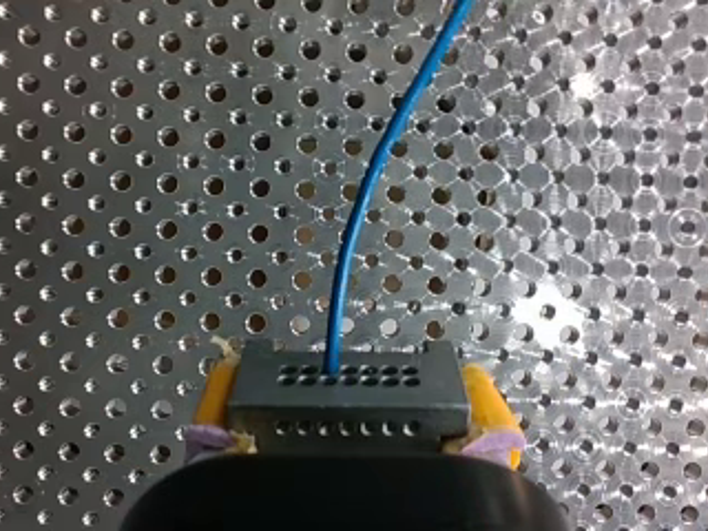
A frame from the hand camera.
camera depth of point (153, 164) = 29.1 centimeters.
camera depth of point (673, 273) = 30.2 centimeters.
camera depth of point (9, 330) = 29.0 centimeters.
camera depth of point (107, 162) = 29.0 centimeters.
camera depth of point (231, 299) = 29.8 centimeters.
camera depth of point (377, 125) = 29.9 centimeters.
